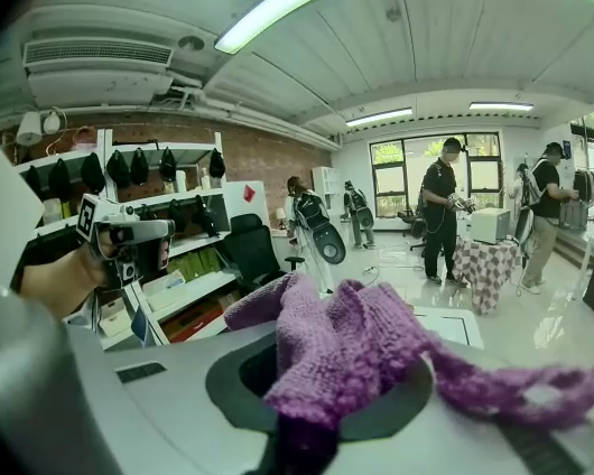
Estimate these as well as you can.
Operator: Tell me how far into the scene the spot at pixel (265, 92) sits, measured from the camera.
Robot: ~7.3 feet.
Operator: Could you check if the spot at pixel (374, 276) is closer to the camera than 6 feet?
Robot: Nope.
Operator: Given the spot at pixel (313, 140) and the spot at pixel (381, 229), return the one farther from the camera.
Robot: The spot at pixel (381, 229).
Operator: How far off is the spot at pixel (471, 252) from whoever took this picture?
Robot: ~3.6 feet.
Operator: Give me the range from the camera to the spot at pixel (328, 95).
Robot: ~8.0 feet.
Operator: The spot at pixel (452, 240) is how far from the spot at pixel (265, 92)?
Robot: ~11.4 feet.
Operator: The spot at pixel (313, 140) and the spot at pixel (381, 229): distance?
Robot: ~10.4 feet.
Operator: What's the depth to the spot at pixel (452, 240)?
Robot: ~5.2 feet.
